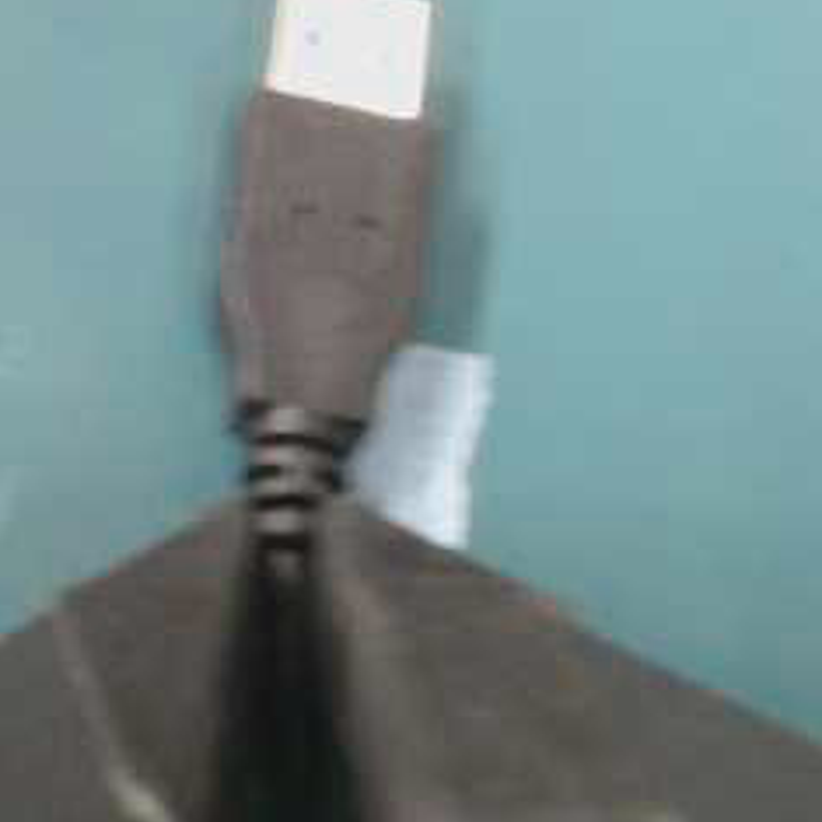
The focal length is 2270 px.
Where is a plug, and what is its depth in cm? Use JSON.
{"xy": [330, 204], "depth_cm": 16.5}
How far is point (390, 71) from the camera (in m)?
0.171
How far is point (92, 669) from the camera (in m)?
0.109
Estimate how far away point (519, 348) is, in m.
0.159
